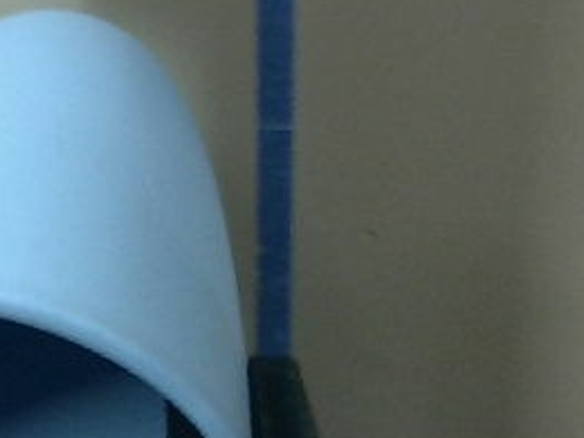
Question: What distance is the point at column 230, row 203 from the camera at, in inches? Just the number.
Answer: 11.5

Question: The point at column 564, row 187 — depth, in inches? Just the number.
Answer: 11.4

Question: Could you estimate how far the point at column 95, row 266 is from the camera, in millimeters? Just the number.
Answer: 125

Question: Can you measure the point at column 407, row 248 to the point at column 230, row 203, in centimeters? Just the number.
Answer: 5.0

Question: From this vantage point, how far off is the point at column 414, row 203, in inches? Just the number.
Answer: 11.5

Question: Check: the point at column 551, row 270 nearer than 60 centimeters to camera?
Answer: Yes

